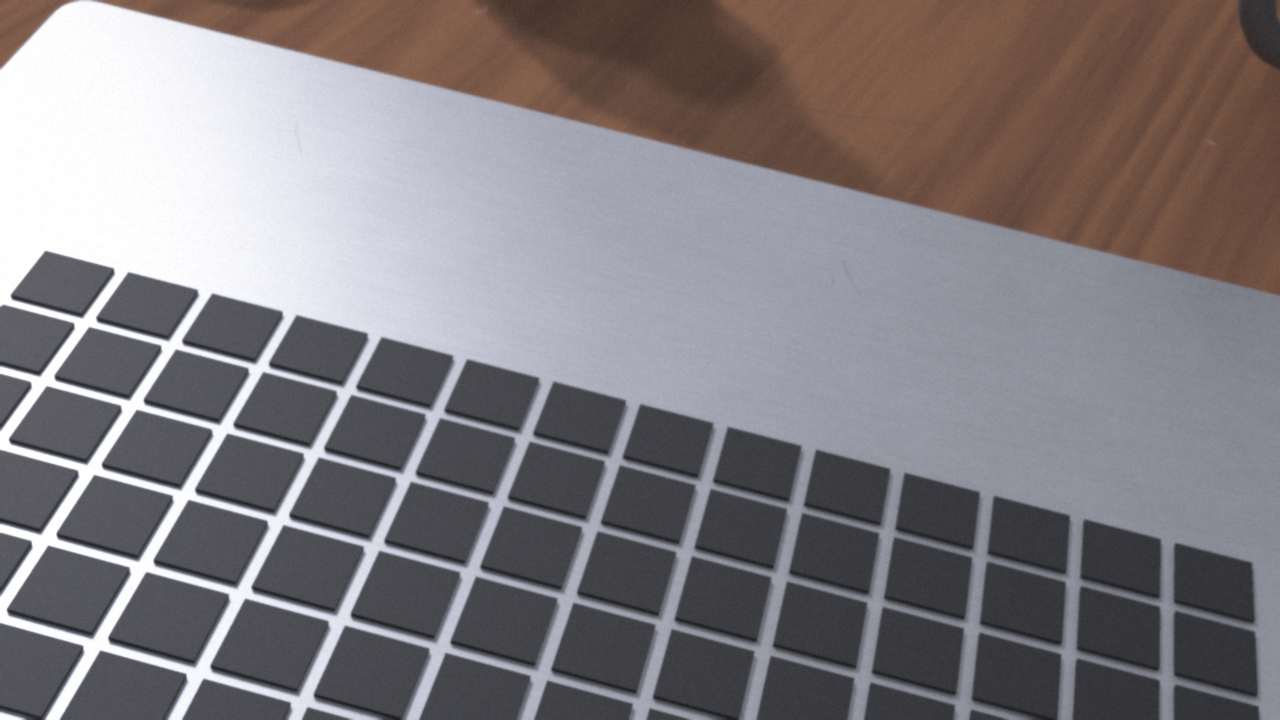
Camera distance of the spot at pixel column 1019, row 155, in metres? Roughly is fine. Answer: 0.49 m
Can you estimate how far the spot at pixel column 209, row 708 is from the spot at pixel column 345, row 438, in metres? Roughly is fine. Answer: 0.07 m
Checking: how far is the spot at pixel column 966, row 539 from my camera right now, in metres? Roughly is fine. Answer: 0.36 m
Which of the spot at pixel column 345, row 438 and the spot at pixel column 209, row 708 is at the front, depth-wise? Answer: The spot at pixel column 209, row 708
